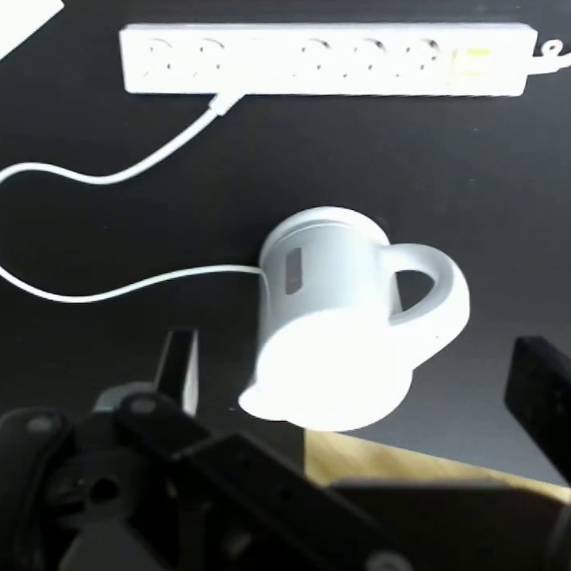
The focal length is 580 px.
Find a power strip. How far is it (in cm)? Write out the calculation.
Position in the image: (185, 58)
Opposite edges: (122, 59), (532, 59)
Span in pixels = 532 − 122 = 410 px
Actual span ≈ 32.7 cm
Distance from the camera = focal length × actual span ÷ span in pixels = 580 × 32.7 ÷ 410 = 46.3 cm
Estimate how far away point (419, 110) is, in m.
0.516
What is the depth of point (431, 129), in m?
0.524
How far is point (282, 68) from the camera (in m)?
0.469
